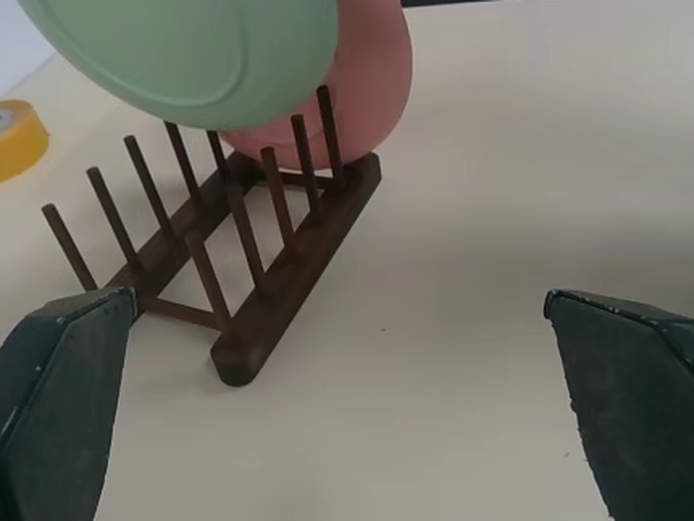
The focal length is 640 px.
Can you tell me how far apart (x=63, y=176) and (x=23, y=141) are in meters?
0.056

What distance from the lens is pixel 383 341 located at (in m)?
0.338

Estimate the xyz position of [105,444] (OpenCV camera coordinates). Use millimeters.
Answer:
(-34, 26, 86)

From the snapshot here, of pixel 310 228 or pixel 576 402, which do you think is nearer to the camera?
pixel 576 402

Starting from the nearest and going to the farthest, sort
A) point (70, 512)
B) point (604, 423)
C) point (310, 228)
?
point (70, 512) → point (604, 423) → point (310, 228)

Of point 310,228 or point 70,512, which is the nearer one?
point 70,512

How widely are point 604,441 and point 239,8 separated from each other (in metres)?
0.213

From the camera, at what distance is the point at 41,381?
0.065 m

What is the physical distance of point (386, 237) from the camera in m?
0.405

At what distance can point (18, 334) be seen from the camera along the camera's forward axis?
2.82 inches

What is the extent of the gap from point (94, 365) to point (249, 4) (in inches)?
7.87

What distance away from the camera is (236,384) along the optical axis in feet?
1.065

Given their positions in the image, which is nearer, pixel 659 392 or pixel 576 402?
pixel 659 392

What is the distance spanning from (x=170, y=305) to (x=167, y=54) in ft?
0.490

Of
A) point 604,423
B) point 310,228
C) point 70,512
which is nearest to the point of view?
point 70,512

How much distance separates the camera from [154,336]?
36.1 cm

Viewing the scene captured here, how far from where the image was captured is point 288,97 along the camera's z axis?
29.2 centimetres

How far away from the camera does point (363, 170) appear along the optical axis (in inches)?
16.93

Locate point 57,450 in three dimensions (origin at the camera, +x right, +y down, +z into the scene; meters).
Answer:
(-0.032, 0.021, 0.067)

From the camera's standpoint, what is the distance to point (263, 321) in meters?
0.334

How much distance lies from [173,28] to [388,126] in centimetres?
16.8

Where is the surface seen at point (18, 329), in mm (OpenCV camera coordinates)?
(-39, 8, 73)

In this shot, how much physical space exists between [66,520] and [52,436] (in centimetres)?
1.1
